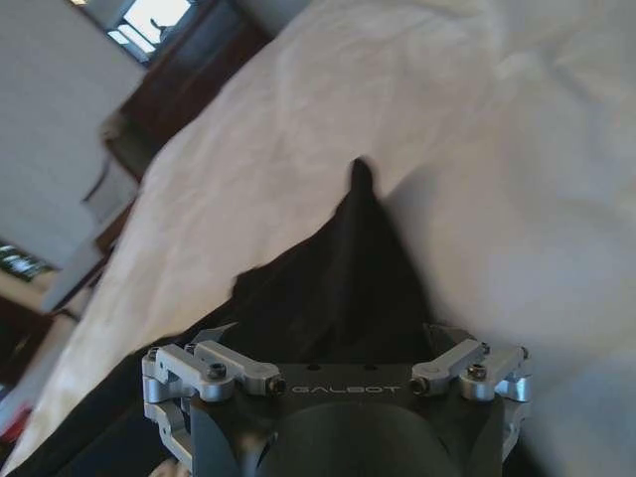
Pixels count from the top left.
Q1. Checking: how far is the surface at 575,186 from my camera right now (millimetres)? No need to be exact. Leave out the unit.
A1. 213

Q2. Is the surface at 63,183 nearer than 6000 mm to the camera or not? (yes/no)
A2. yes

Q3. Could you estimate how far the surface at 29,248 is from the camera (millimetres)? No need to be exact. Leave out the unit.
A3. 3935

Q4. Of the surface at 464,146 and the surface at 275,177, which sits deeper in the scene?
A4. surface at 275,177

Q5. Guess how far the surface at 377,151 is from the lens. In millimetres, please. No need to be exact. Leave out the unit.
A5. 400

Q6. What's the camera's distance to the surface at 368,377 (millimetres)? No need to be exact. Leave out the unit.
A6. 131

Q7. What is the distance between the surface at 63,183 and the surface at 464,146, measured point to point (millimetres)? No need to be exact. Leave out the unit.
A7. 4122

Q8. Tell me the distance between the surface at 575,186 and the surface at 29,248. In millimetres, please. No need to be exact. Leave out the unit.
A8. 4805

